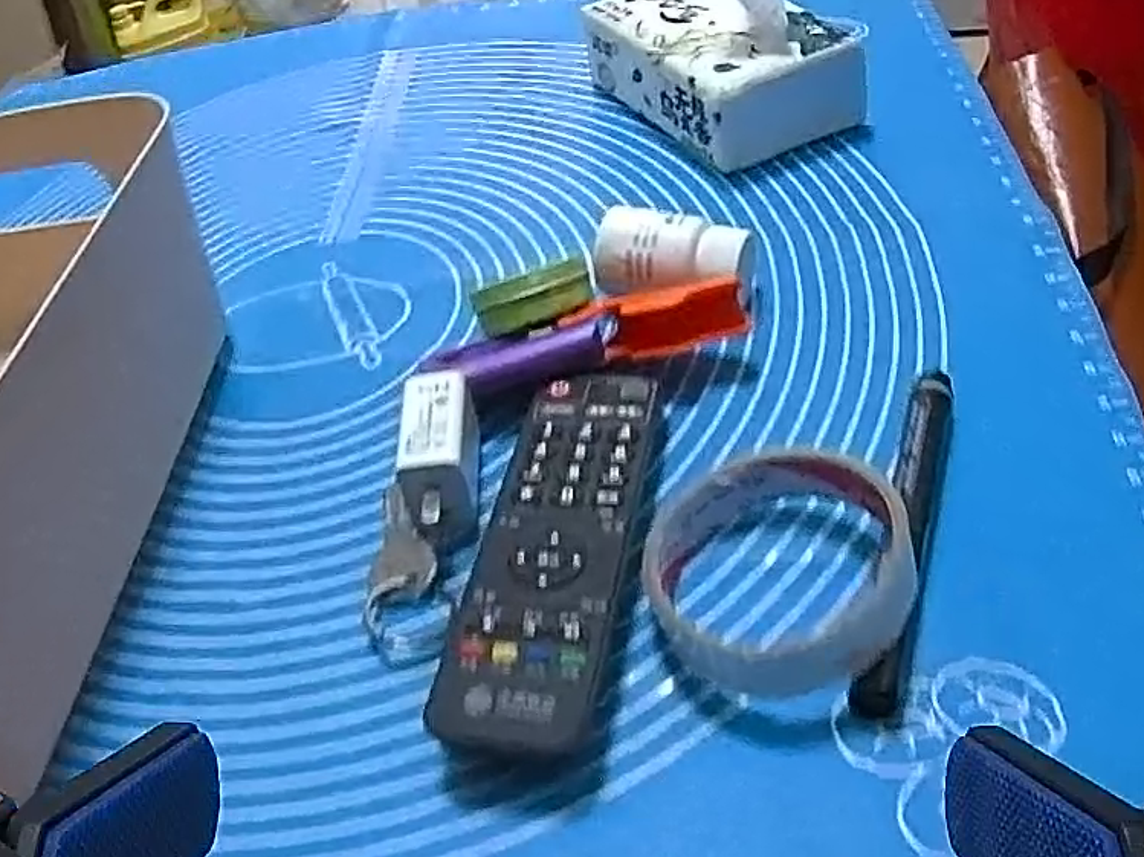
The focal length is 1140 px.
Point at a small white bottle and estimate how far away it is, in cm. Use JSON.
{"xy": [671, 246], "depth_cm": 45.2}
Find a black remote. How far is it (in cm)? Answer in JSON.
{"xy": [553, 564], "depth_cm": 36.2}
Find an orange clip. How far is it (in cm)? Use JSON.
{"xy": [678, 320], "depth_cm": 43.2}
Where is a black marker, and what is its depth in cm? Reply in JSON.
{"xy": [915, 541], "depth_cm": 36.1}
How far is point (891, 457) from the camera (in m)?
0.404
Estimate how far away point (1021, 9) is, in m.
1.070
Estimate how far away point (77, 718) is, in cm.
36.3
